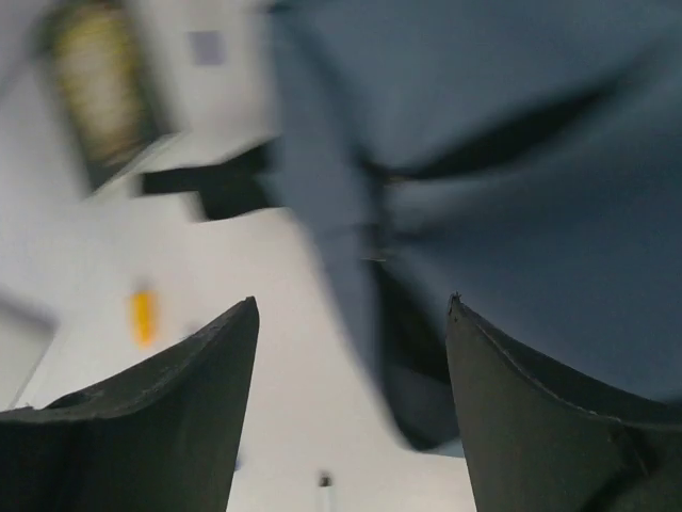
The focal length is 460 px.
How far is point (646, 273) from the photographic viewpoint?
0.274 m

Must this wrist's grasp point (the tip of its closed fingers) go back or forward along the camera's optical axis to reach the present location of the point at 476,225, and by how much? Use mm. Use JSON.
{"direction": "forward", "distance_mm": 165}

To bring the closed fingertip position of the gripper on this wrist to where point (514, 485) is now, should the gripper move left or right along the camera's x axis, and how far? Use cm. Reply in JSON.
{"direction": "right", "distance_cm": 2.9}

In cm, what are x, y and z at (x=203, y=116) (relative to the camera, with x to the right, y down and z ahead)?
(-14.2, -14.4, 47.8)

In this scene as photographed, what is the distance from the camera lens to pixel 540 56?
0.275m

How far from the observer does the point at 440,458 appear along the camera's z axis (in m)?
0.377

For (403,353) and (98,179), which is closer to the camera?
(403,353)

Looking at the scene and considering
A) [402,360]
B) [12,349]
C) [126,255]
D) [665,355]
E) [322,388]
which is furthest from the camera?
[12,349]

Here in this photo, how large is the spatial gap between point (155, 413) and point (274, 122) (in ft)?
1.041

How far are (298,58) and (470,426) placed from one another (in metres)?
0.314

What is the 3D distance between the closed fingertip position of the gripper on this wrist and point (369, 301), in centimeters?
19.3

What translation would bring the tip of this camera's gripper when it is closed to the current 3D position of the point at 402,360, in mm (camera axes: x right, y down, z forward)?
(41, 59, 185)

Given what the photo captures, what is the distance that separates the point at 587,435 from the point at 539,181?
0.861 ft

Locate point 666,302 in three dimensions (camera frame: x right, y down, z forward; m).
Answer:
(0.197, 0.028, 0.269)

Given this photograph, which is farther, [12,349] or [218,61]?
[12,349]

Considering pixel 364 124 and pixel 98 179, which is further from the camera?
pixel 98 179

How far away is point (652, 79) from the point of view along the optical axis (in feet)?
0.860

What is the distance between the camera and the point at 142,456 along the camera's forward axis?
0.224 feet

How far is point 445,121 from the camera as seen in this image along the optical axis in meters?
0.304

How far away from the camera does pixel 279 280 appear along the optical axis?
444 millimetres

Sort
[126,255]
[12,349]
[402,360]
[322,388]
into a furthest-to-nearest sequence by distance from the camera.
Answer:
1. [12,349]
2. [126,255]
3. [322,388]
4. [402,360]

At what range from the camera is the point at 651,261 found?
0.273m

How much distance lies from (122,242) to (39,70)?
0.265 meters

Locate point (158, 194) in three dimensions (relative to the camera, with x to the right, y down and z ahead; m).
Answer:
(-0.200, -0.067, 0.509)

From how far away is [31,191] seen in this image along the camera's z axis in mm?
624

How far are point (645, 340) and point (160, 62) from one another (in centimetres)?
51.1

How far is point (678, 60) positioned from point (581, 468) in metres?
0.294
